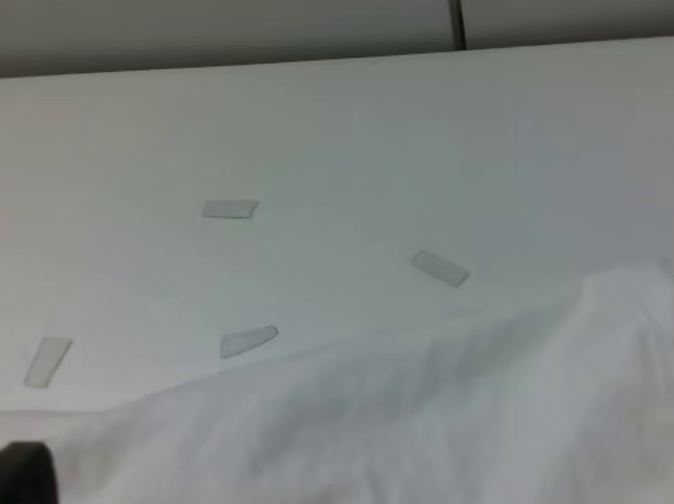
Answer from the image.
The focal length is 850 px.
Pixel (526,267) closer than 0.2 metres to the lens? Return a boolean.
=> false
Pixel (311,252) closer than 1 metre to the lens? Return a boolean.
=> true
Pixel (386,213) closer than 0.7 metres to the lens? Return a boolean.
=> true
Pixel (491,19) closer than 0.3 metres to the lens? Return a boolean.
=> false
